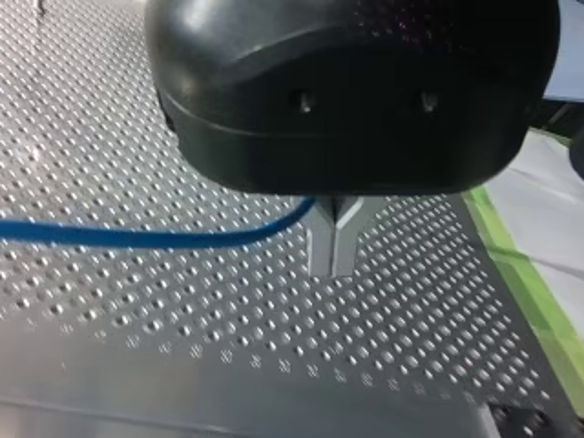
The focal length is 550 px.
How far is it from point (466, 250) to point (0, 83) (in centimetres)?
49.0

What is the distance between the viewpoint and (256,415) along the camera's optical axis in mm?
331

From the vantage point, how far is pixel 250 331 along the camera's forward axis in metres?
0.384

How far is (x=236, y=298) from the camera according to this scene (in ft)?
1.329

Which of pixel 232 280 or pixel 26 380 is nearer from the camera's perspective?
pixel 26 380

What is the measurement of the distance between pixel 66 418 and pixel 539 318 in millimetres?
409

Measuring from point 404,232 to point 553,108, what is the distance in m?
1.014

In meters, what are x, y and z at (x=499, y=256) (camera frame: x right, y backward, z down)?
(0.216, -0.579, 0.039)

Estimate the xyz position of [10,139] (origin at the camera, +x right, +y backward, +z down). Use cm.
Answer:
(-24.0, -47.5, -6.7)

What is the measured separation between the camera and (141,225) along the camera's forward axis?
43.8cm

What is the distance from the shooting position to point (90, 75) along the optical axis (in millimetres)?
617

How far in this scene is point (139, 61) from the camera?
68.9 cm

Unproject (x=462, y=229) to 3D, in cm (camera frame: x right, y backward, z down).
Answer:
(18.5, -60.3, 1.1)

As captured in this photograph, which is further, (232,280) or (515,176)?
(515,176)

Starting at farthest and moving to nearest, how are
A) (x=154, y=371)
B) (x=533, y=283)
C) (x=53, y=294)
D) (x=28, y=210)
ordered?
(x=533, y=283) > (x=28, y=210) > (x=53, y=294) > (x=154, y=371)

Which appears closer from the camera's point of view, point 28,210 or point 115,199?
point 28,210

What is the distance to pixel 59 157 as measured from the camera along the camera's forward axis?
47.7 cm

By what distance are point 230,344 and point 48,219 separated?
0.167m

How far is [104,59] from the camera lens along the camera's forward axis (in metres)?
0.663

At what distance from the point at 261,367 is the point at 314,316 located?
0.070 meters

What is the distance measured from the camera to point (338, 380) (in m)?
0.372

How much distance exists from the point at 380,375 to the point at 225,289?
12.8 cm

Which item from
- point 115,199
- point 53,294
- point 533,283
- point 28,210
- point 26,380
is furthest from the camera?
point 533,283
